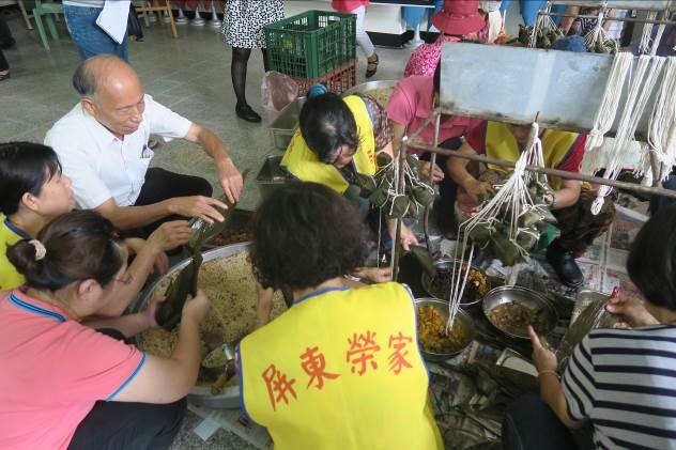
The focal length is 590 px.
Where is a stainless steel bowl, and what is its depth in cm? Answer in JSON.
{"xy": [523, 300], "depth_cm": 201.7}
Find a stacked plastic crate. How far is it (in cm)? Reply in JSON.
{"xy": [315, 49], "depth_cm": 306.0}
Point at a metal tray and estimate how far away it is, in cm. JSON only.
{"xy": [202, 390], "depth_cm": 170.9}
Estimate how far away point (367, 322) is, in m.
1.25
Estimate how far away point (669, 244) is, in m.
1.23
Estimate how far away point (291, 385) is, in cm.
123.5
